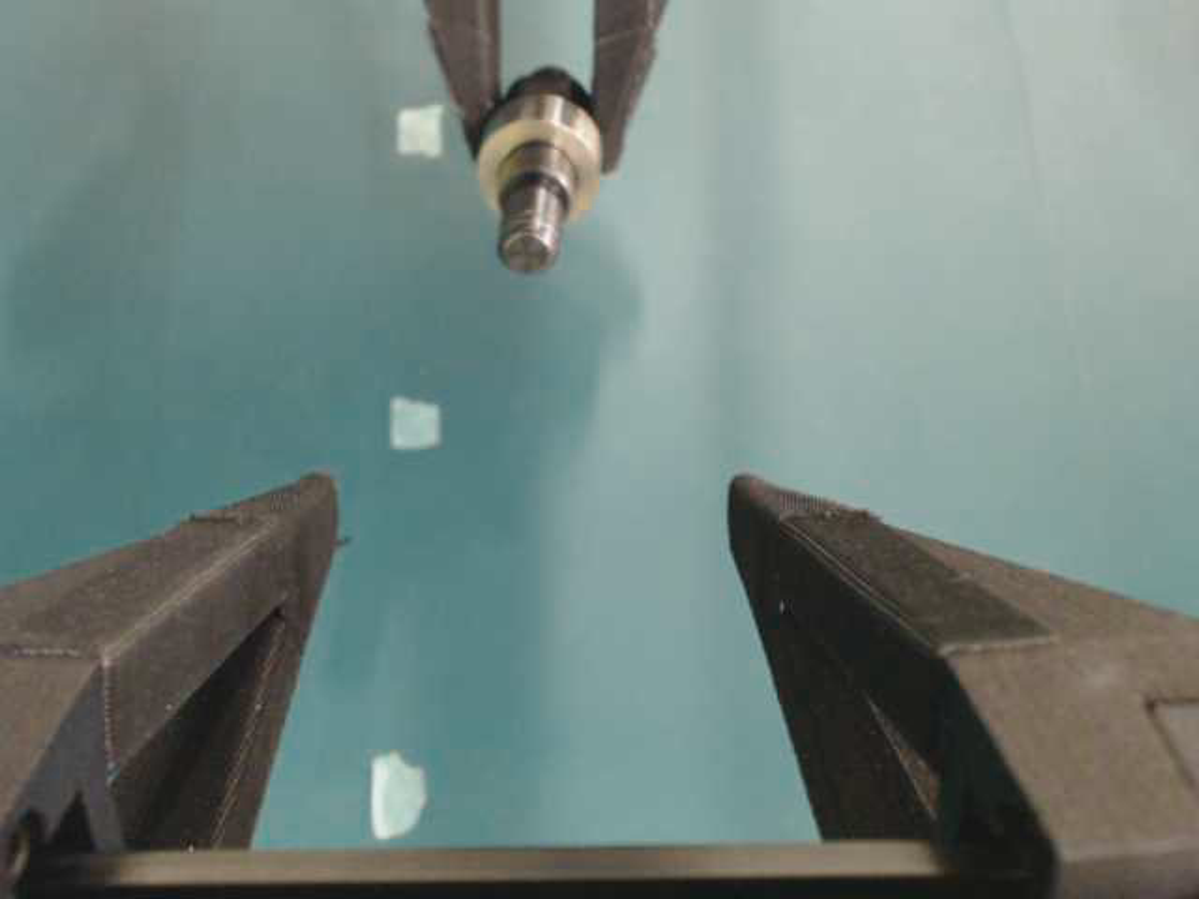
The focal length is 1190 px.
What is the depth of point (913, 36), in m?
0.338
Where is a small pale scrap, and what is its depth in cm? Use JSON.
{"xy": [398, 781], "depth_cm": 24.4}
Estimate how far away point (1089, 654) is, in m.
0.083
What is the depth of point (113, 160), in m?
0.292
